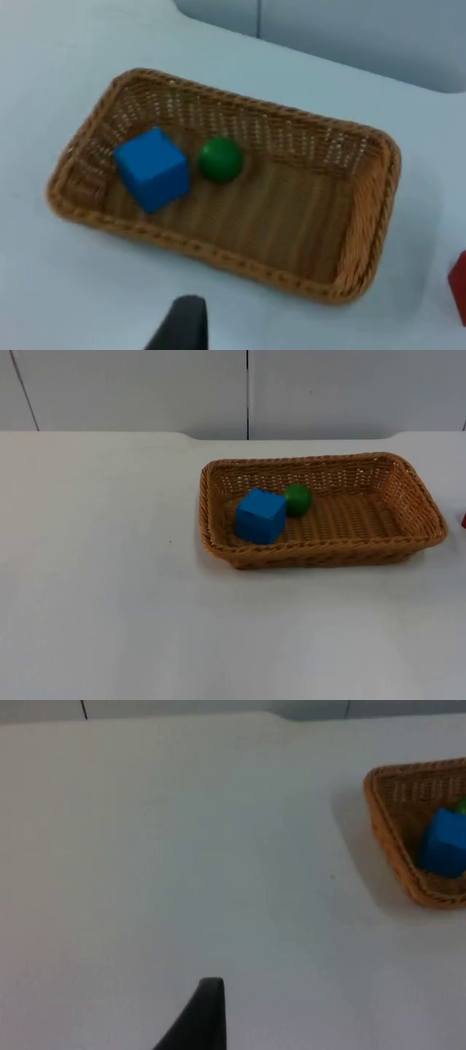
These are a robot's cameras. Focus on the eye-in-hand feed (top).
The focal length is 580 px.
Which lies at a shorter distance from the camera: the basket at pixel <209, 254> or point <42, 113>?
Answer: the basket at pixel <209, 254>
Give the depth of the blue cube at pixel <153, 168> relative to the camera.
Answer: about 50.9 cm
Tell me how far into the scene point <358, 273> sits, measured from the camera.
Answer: about 45.1 cm
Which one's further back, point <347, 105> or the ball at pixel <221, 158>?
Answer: point <347, 105>
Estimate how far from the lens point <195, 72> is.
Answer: about 68.5 cm
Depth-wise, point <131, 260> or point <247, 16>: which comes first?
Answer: point <131, 260>
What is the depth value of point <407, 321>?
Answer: about 49.4 cm
